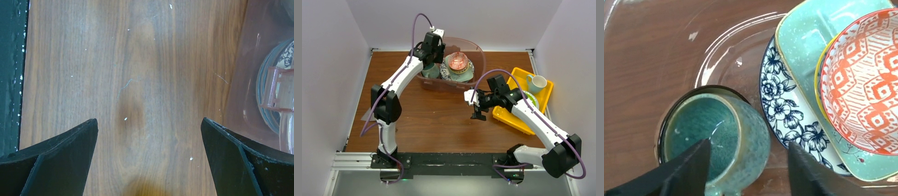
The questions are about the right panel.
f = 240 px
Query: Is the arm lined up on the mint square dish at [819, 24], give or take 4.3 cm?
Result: no
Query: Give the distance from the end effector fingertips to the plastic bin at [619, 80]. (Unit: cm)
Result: 30.0 cm
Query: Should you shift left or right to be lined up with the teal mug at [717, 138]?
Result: left
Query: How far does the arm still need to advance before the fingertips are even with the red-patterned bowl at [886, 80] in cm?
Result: 9.5 cm
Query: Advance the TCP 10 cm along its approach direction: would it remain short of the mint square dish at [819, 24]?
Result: yes
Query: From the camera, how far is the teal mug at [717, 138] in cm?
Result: 27.4 cm
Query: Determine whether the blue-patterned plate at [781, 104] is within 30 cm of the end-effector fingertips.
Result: yes
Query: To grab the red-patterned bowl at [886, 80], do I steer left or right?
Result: right
